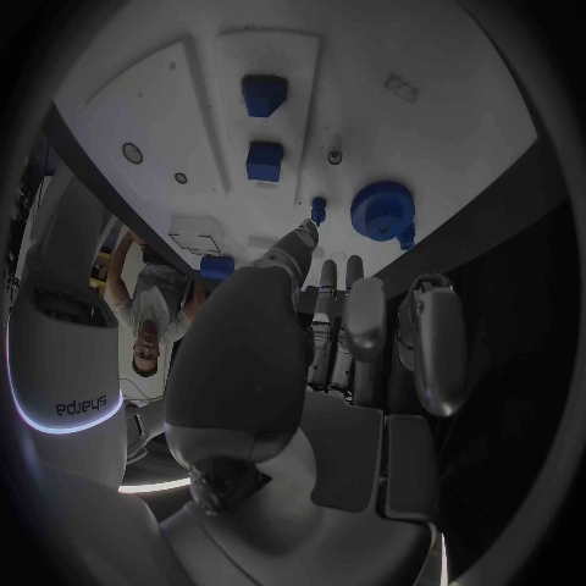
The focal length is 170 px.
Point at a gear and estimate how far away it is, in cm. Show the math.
Pixel: (381, 211)
Opposite edges: (382, 181), (382, 241)
Span in pixels = 241 - 181 = 60 px
Actual span: about 4.6 cm
Depth = focal length * actual span / span in pixels = 170 * 4.6 / 60 = 13.0 cm
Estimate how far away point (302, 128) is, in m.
0.080
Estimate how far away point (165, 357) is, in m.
1.202
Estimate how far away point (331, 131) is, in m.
0.086
